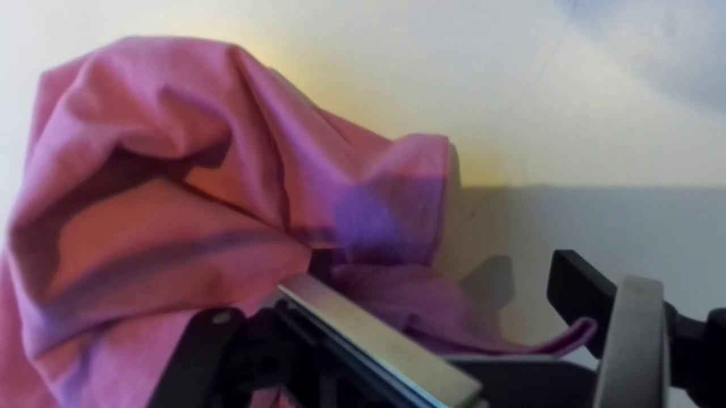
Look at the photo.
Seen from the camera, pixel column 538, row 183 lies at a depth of 17.5 centimeters.
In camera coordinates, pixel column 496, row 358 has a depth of 9.6 centimeters.
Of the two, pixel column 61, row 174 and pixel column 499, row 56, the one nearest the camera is pixel column 61, row 174.
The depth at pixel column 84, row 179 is 13.9 centimeters.
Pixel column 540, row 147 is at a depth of 17.3 centimeters.
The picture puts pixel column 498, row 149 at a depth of 17.3 centimeters.
